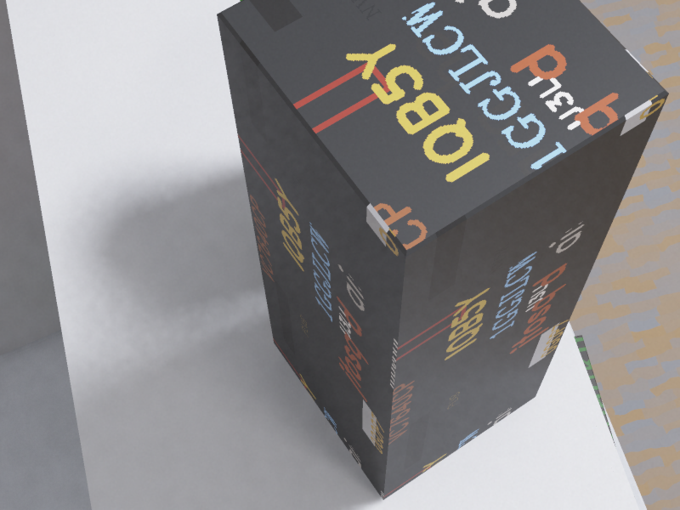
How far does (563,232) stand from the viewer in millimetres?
273

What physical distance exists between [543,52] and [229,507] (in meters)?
0.220

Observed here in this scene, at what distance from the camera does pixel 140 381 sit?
0.420 m

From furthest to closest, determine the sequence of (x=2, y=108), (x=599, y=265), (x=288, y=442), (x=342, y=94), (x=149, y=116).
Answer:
(x=599, y=265) → (x=2, y=108) → (x=149, y=116) → (x=288, y=442) → (x=342, y=94)

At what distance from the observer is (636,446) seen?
1394 millimetres

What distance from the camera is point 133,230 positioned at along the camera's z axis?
1.468ft

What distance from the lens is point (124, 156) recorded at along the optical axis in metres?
0.462

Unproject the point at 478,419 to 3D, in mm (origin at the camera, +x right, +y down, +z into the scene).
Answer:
(47, 56, 387)

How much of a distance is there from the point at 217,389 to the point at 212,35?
159 millimetres

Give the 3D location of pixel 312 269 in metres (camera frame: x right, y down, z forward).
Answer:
(-0.007, 0.004, 0.301)

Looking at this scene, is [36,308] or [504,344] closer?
[504,344]

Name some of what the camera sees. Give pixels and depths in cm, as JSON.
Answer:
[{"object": "box", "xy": [428, 201], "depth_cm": 22.7}]

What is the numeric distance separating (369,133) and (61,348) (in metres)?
0.614

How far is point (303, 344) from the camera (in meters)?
0.374

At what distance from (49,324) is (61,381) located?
4.1 centimetres

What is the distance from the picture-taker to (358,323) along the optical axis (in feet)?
0.947

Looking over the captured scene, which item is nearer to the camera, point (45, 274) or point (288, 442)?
point (288, 442)

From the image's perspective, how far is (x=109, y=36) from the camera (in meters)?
0.488
